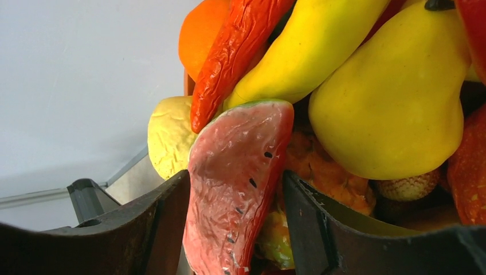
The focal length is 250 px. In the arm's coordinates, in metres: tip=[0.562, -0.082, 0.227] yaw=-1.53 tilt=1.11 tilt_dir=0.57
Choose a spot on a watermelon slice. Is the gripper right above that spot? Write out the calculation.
Watermelon slice: pixel (236, 156)
Going straight down, the gripper lands at: (236, 173)
Gap right in the image ≈ 0.018 m
Gap up in the image ≈ 0.012 m
Image right, in the arm's axes = (cos(yaw), sin(yaw)) = (cos(-1.53), sin(-1.53)) = (0.041, -0.999)
Image up, in the arm's axes = (-sin(yaw), cos(yaw)) = (0.999, 0.041)
Move = gap right × image right + gap up × image up = 0.018 × (0.041, -0.999) + 0.012 × (0.999, 0.041) = (0.013, -0.017) m
Target = tip + move = (0.562, -0.082) + (0.013, -0.017) = (0.575, -0.099) m
Length of the move = √(0.013² + (-0.017)²) = 0.021 m
Lined up (within 0.02 m)? 0.021 ≥ 0.02, so no
